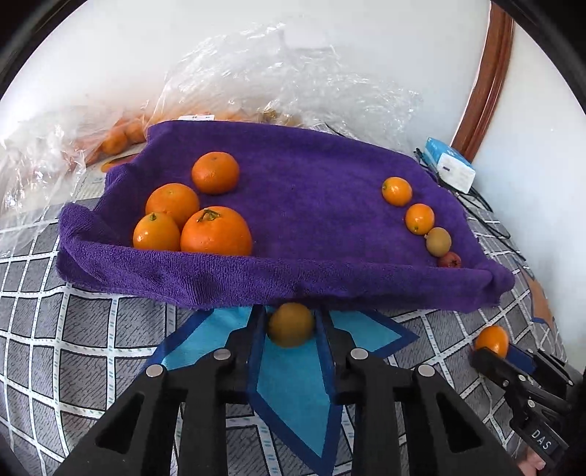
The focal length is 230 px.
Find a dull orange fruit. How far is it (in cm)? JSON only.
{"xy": [289, 323], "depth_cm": 10.7}
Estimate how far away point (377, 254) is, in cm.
17.2
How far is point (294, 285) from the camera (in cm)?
11.4
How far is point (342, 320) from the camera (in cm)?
13.4
